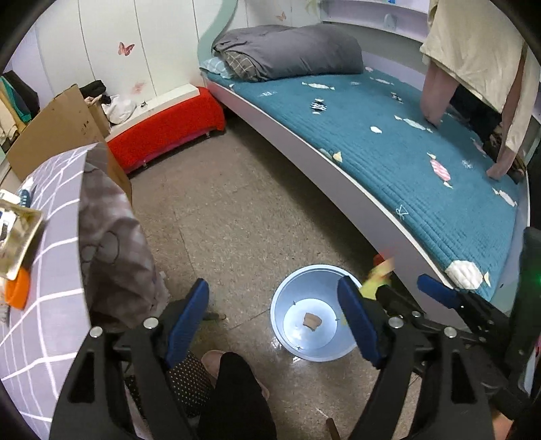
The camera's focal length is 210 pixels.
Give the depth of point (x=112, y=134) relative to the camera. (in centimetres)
That's 93.0 cm.

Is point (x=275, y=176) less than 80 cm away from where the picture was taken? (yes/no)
no

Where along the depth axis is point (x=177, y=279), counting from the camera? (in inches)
Roughly 31.8 in.

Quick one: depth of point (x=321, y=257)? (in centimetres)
Somewhere near 83.1 cm.

